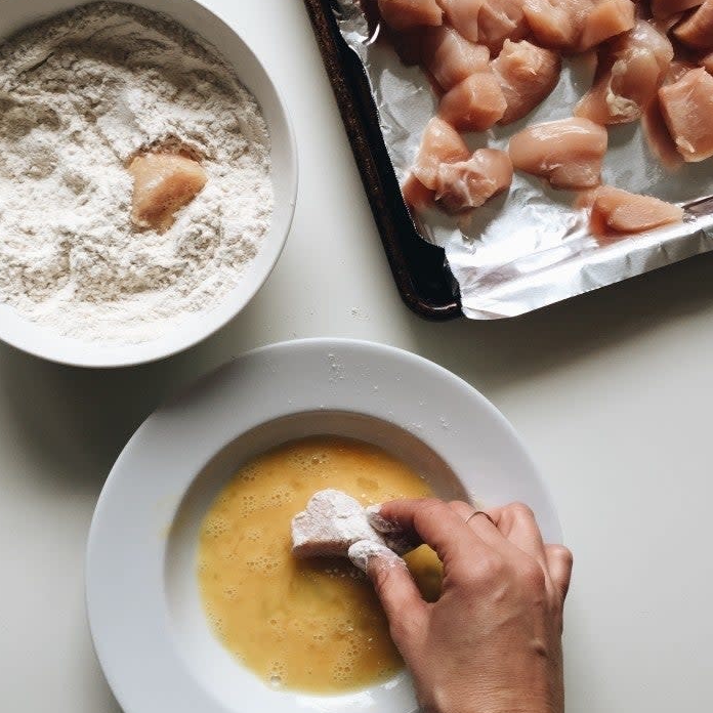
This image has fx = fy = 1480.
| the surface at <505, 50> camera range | 74 cm |
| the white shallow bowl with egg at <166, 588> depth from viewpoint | 70 cm |
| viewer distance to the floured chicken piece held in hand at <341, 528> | 70 cm |
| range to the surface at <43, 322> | 68 cm |
